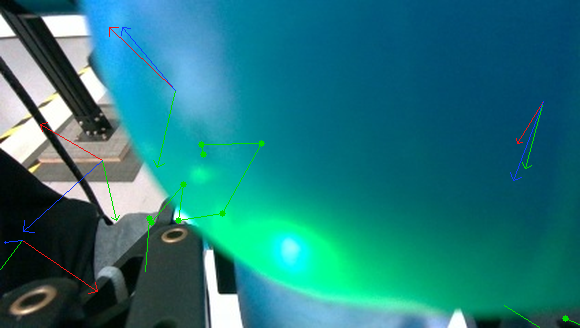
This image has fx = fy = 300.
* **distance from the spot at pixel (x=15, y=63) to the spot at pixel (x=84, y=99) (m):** 1.24
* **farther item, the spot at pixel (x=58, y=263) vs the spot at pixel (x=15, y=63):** spot at pixel (x=15, y=63)
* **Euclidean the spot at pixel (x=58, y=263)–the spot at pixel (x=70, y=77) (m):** 1.33
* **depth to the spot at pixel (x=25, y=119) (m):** 1.53
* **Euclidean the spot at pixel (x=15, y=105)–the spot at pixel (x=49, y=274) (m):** 1.91
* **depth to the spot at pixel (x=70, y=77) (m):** 1.30
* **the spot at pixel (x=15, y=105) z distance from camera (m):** 1.63
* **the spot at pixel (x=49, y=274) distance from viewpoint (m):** 0.28
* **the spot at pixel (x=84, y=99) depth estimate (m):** 1.35
